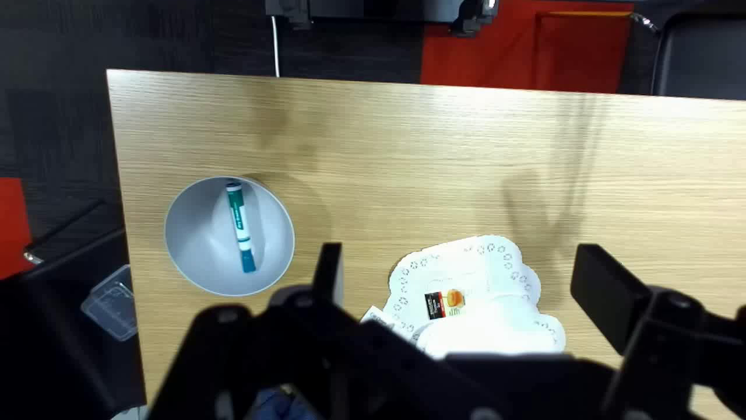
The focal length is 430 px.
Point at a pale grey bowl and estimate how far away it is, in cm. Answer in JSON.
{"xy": [200, 234], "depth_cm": 61.7}
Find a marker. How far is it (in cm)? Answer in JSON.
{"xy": [231, 187], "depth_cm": 58.3}
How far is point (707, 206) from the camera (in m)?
0.66
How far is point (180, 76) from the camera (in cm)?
56.9
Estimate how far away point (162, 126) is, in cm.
58.8
